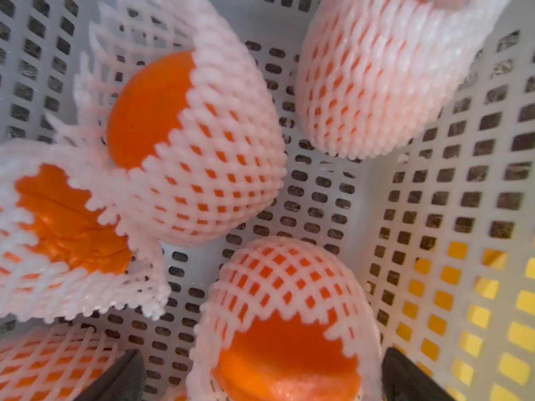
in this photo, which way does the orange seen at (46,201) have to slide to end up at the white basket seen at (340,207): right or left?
right
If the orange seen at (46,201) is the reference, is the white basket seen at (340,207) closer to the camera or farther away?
farther
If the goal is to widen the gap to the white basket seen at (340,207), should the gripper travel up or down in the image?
down
